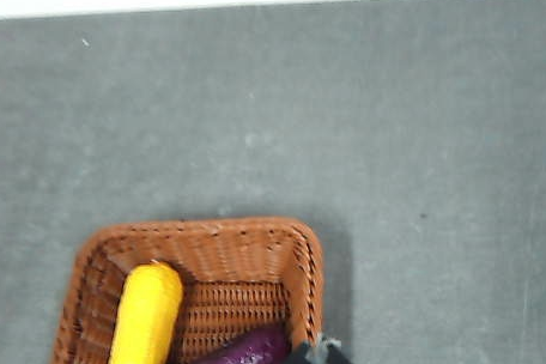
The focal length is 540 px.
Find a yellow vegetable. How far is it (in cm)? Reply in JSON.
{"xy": [151, 296], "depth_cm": 41.3}
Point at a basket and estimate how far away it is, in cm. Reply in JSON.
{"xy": [253, 270], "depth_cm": 44.8}
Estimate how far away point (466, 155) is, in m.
0.507
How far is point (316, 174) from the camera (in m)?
0.512
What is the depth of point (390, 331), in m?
0.441
